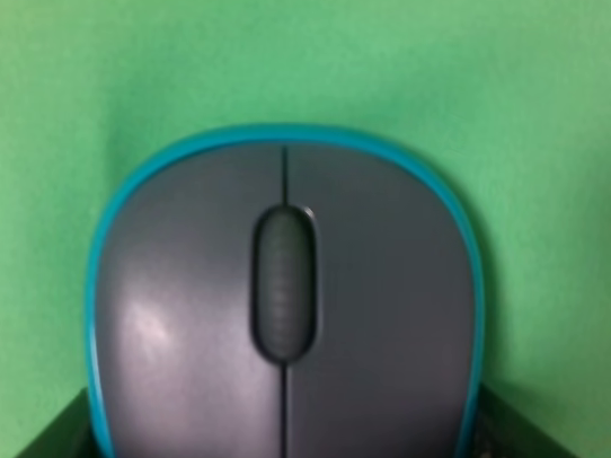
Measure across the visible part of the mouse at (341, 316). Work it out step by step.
True size: about 6.0 cm
Edge pixels: (86, 316), (483, 316)
Size in the image = 483 - 86 = 397 px
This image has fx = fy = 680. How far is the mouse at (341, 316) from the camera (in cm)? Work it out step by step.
Distance from the camera = focal length * true size / size in the image = 680 * 6.0 / 397 = 10.3 cm
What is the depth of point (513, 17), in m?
0.114
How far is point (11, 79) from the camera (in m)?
0.117
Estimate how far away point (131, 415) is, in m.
0.098
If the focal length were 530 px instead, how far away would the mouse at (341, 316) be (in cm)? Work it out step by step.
Distance from the camera = focal length * true size / size in the image = 530 * 6.0 / 397 = 8.0 cm
